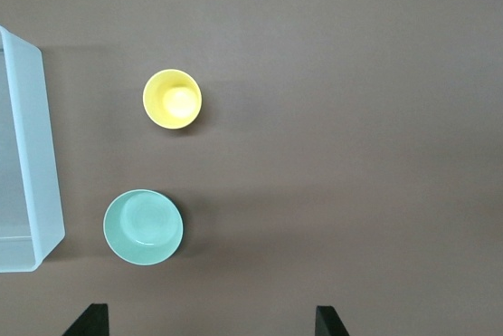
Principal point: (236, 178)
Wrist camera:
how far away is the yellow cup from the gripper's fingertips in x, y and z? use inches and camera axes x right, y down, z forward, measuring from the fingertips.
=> [-3.4, -7.5, 14.5]
